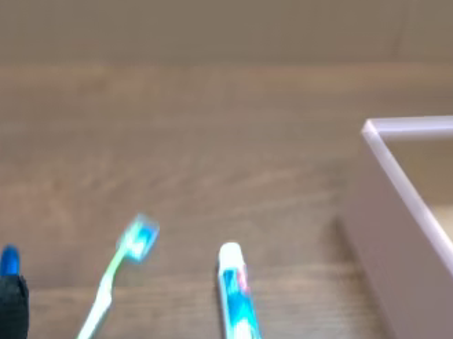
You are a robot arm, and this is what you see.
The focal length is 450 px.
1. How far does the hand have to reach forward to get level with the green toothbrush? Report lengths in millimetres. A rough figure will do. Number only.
220
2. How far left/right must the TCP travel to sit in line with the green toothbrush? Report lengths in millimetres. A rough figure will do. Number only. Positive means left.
89
